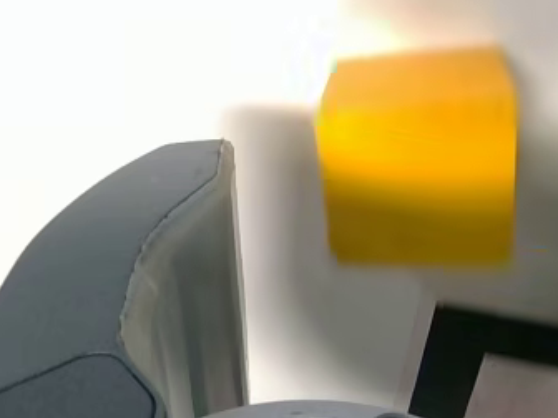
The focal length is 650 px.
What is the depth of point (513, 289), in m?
0.19
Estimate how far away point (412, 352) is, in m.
0.21
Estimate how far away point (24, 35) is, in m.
0.19
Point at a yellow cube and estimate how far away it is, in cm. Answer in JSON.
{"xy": [414, 126], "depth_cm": 13.4}
